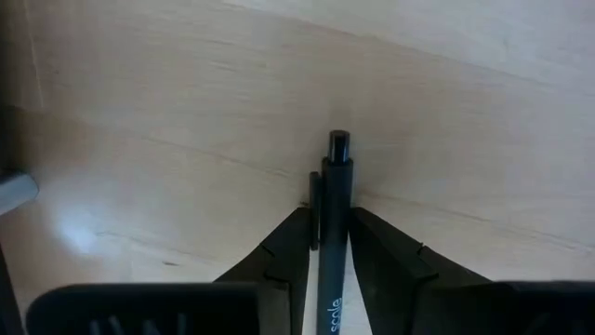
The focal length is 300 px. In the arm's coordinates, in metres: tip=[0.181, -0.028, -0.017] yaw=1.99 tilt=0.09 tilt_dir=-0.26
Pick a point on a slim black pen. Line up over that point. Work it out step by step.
Slim black pen: at (335, 234)
Where the gripper would land: (327, 223)
Offset right in the image: about 0.002 m
Offset up in the image: about 0.000 m
Image right, in the arm's axes = (cos(yaw), sin(yaw)) = (cos(1.99), sin(1.99)) = (-0.407, 0.913)
Image up, in the arm's axes = (-sin(yaw), cos(yaw)) = (-0.913, -0.407)
Move = offset right * image right + offset up * image up = 0.002 * (-0.407, 0.913) + 0.000 * (-0.913, -0.407) = (-0.001, 0.002) m
Target = tip + move = (0.181, -0.028) + (-0.001, 0.002) = (0.180, -0.026) m
Length of the move = sqrt((-0.001)^2 + 0.002^2) = 0.002 m
Lined up to begin with (within 0.02 m)? 0.002 < 0.02, so yes
